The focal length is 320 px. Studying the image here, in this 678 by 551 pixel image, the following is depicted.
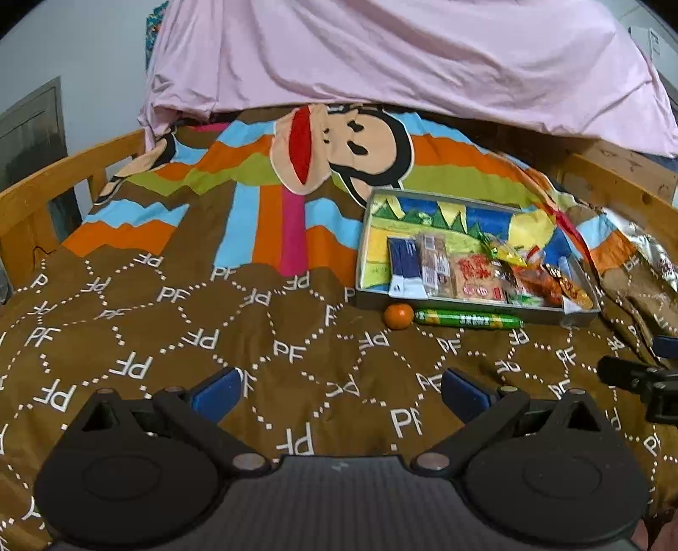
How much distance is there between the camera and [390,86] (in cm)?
61.4

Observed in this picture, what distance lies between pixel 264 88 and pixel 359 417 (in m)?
0.762

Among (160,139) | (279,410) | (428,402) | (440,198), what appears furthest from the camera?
(160,139)

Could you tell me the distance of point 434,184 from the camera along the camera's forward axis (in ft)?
1.838

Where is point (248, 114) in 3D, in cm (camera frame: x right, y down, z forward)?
(-21.8, -42.1, 62.7)

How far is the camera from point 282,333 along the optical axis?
1.032ft

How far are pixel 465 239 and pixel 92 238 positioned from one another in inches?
22.42

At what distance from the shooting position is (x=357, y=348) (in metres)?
0.309

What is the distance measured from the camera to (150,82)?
582 millimetres

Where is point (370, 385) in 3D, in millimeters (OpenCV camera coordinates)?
(25, 79, 264)

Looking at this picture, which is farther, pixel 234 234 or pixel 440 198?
pixel 440 198

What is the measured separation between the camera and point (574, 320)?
0.340 meters

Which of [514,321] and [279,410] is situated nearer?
[279,410]

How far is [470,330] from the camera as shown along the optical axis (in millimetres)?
357

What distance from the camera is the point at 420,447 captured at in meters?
0.209

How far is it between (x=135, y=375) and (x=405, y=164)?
0.565 meters

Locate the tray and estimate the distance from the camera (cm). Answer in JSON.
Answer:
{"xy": [466, 305], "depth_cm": 35.5}

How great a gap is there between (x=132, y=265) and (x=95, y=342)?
0.423 ft
